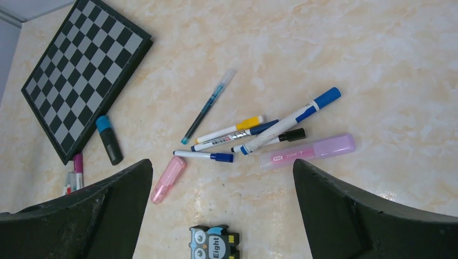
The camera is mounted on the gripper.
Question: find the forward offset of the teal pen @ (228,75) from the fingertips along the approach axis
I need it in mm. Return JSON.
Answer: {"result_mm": 228}

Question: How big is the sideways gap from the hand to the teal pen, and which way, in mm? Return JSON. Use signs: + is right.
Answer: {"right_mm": 3}

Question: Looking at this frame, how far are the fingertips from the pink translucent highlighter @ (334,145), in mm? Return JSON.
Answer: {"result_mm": 179}

